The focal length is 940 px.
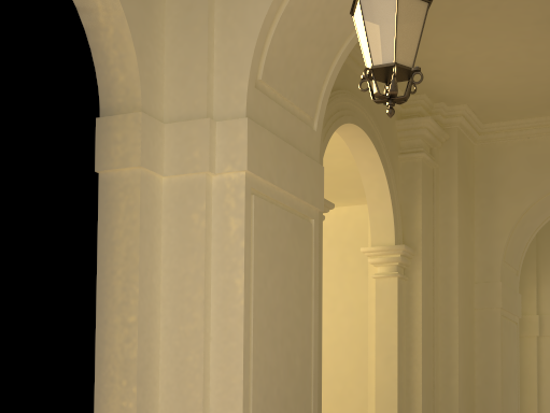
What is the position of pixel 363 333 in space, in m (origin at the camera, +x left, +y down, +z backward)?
(-1.95, 2.81, -20.85)

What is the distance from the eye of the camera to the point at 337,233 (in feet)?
71.2

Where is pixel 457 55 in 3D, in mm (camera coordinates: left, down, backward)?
(-2472, -2011, -13062)

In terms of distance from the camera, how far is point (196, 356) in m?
7.44

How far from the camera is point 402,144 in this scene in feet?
47.9

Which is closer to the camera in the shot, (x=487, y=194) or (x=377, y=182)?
(x=377, y=182)

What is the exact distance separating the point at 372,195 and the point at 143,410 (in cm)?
720

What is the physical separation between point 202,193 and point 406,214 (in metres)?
7.00

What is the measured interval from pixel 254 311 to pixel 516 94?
813cm

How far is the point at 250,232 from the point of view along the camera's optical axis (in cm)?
768

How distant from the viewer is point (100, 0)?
776cm

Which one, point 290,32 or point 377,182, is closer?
point 290,32

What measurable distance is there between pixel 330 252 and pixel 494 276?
270 inches

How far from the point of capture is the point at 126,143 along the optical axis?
7726 mm

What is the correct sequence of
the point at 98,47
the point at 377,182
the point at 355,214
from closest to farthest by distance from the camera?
the point at 98,47 < the point at 377,182 < the point at 355,214

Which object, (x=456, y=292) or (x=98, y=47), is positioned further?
(x=456, y=292)

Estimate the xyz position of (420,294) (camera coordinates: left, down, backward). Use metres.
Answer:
(-2.14, 1.28, -13.87)

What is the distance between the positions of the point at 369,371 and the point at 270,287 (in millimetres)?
6484

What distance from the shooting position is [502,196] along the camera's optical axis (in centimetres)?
1546

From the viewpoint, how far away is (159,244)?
7783 mm

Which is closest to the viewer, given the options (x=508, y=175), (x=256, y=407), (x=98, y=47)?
(x=256, y=407)

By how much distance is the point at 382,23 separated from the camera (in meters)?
5.47

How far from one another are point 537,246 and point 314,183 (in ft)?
39.0
